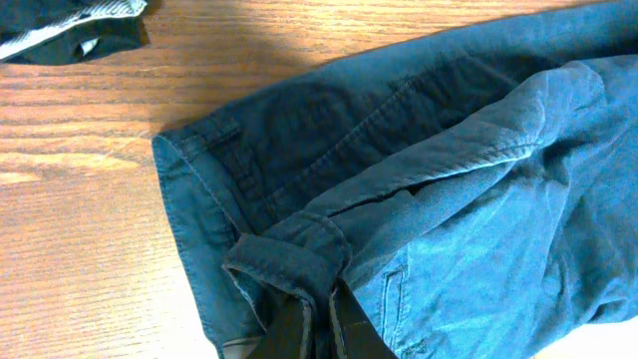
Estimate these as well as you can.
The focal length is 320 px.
The camera sees the surface at x=554, y=247 at a depth of 27.4 cm.
Measured from the camera, the surface at x=240, y=183 is 23.8 cm away.
The surface at x=519, y=305 is at a depth of 26.0 cm.
As the crow flies, the surface at x=554, y=247 to the surface at x=519, y=305 is 6.0 cm.
The image puts the surface at x=411, y=30 at a depth of 27.7 cm.
From the lens, the surface at x=519, y=340 is about 26.7 cm away.
In this image, the depth of the surface at x=572, y=255 is roughly 27.7 cm.
The surface at x=537, y=241 sits 25.9 cm from the camera.
